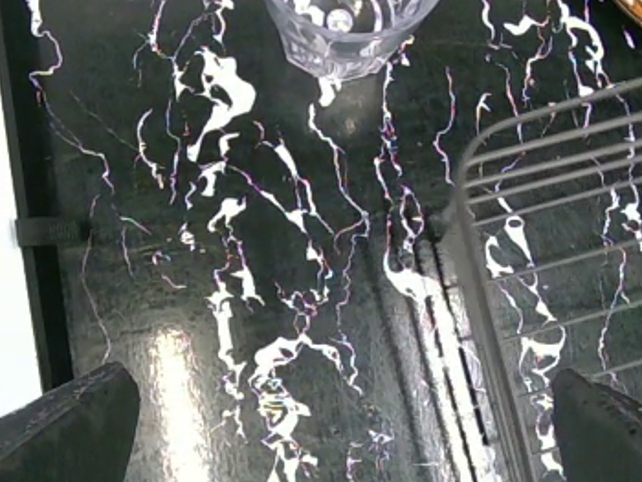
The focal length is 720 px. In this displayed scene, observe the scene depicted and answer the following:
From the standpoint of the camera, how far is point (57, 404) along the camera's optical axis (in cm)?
11.3

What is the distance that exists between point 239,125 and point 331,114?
0.05 meters

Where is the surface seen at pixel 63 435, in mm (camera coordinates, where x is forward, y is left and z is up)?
(108, 39, -29)

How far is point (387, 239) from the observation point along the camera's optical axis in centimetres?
37.6

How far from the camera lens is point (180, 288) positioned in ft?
1.21

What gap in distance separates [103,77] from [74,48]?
0.068 ft

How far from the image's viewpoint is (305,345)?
370mm

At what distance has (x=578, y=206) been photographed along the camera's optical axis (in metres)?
0.38

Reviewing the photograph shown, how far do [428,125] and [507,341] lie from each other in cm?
12.3

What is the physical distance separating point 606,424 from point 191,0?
1.074 feet

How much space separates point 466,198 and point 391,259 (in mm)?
52

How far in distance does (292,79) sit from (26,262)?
0.525 feet

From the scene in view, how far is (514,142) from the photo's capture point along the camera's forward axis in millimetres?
384

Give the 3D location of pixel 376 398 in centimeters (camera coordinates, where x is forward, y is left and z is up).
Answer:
(37.0, -2.9, -8.3)

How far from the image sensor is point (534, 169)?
0.38 m

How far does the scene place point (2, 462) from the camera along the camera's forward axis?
89mm

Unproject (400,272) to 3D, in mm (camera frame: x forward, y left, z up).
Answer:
(375, -42, -17)

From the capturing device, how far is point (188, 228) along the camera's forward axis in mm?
372
